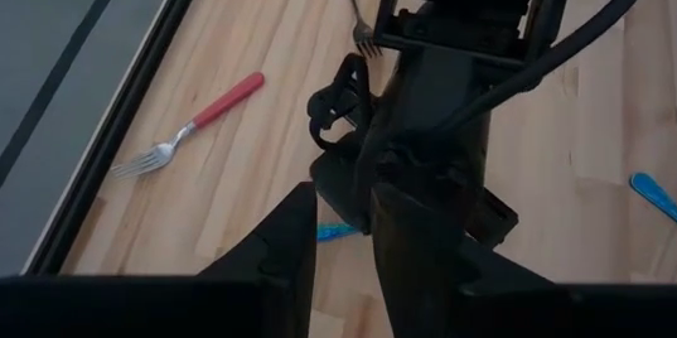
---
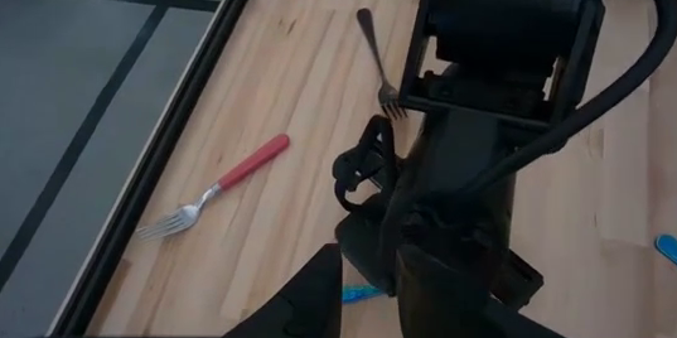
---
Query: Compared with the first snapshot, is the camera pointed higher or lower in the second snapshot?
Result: Higher
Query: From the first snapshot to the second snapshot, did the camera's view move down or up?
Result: Up
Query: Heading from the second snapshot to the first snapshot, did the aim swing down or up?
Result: Down
